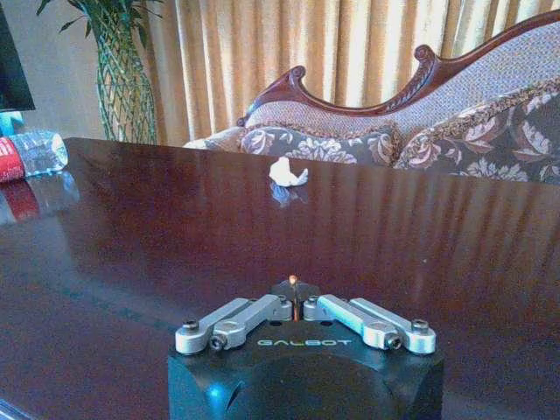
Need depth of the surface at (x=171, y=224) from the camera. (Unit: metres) 0.357 meters.
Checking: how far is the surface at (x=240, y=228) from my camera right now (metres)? 0.342 meters.
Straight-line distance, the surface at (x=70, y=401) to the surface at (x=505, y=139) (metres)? 1.384 meters.
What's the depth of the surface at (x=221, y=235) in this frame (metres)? 0.332 meters.
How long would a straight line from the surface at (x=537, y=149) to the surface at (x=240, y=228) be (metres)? 1.222 meters.
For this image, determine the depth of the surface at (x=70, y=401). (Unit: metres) 0.182 meters.
